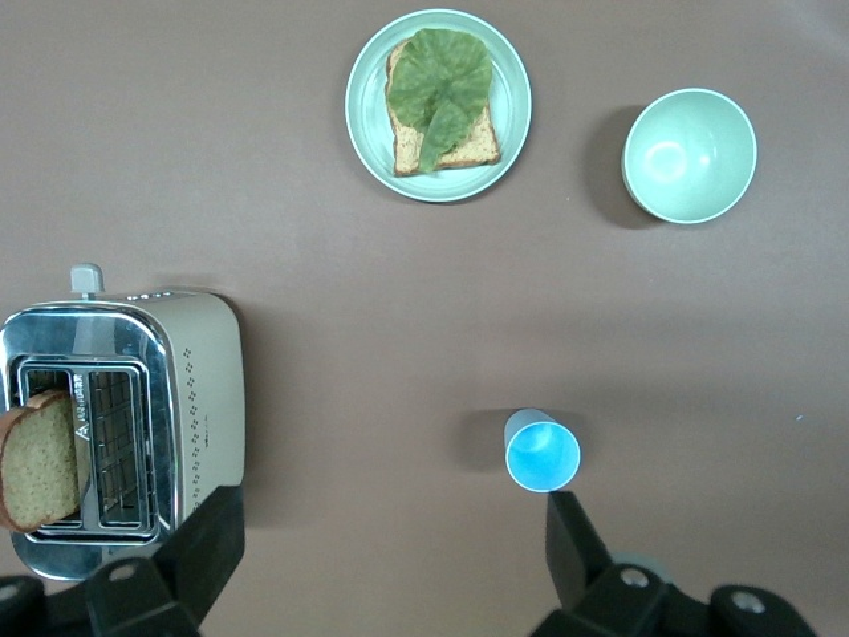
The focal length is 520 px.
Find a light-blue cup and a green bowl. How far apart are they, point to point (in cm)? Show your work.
Light-blue cup: at (540, 450), depth ≈ 58.6 cm
Green bowl: at (691, 146), depth ≈ 55.8 cm
Difference in the image plane ≈ 37.4 cm
Depth difference = 58.6 - 55.8 = 2.8 cm
Total distance = √(difference in the image plane² + depth difference²) = √(37.4² + 2.8²) = 37.5 cm
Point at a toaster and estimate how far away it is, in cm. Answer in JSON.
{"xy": [146, 364], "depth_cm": 42.9}
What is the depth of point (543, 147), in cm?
57.3
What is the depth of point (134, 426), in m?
0.440
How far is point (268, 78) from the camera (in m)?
0.566
